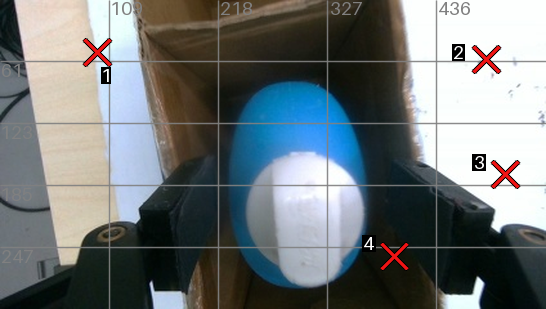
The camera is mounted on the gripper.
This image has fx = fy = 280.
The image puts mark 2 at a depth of 26.0 centimetres.
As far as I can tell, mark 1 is 28.0 centimetres from the camera.
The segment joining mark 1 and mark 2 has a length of 37.8 centimetres.
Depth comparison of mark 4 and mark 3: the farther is mark 3.
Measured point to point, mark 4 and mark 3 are 20.5 centimetres apart.
